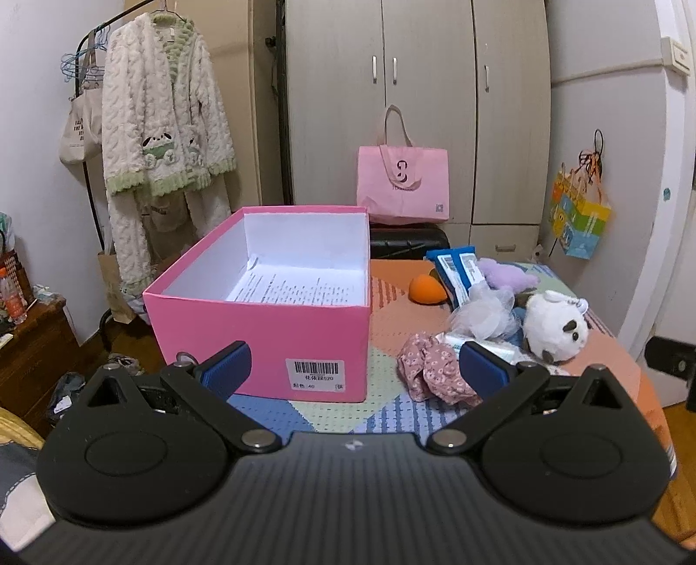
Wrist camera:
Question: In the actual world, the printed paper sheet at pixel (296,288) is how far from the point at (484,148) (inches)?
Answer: Approximately 39.6 inches.

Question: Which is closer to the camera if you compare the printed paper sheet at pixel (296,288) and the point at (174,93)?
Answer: The printed paper sheet at pixel (296,288), by the look of it.

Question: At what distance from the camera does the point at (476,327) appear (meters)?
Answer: Somewhere near 0.334 meters.

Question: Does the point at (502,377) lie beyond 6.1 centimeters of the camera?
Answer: yes

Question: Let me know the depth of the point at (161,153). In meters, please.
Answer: Approximately 0.843 meters.

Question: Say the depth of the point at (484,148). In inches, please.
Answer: It's about 44.3 inches away.

